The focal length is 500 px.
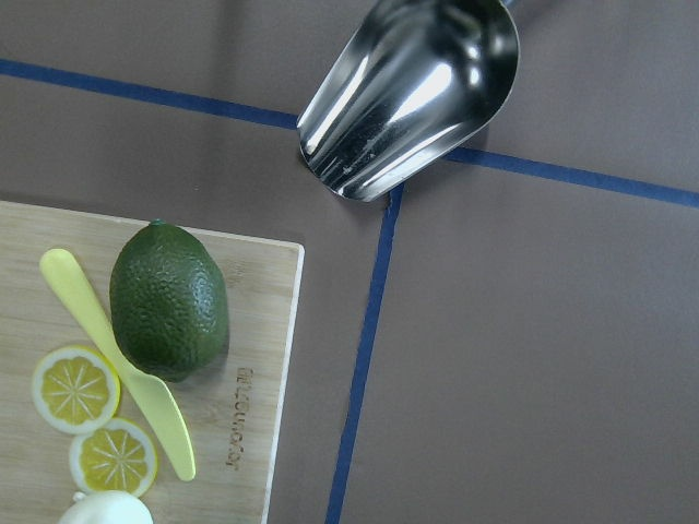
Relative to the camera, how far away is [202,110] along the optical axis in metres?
0.337

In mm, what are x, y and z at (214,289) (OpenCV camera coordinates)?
(-79, 17, 291)

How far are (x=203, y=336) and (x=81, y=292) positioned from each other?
10.3 centimetres

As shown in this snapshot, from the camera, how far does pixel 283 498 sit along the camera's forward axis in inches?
13.99

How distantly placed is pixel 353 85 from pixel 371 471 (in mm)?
262

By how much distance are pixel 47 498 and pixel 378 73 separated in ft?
1.170

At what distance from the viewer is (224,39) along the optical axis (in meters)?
0.334

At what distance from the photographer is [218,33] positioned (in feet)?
1.095

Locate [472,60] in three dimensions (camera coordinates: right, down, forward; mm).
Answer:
(75, -123, 310)

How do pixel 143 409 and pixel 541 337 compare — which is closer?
pixel 143 409

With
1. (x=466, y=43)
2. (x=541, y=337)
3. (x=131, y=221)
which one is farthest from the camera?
(x=541, y=337)

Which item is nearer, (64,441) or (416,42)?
(416,42)

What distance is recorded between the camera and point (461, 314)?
351 mm

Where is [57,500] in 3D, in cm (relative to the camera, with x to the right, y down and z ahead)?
(-19.8, 16.2, 33.9)

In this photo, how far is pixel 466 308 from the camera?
351mm

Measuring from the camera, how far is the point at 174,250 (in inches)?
11.07

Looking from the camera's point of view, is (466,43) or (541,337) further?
(541,337)

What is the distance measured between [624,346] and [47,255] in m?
0.394

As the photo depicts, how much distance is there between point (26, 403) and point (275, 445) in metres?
0.167

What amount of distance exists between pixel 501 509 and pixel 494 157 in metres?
0.250

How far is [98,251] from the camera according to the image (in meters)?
0.327

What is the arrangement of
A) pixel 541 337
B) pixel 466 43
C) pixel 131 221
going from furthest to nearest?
pixel 541 337, pixel 131 221, pixel 466 43

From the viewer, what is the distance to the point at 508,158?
345 millimetres
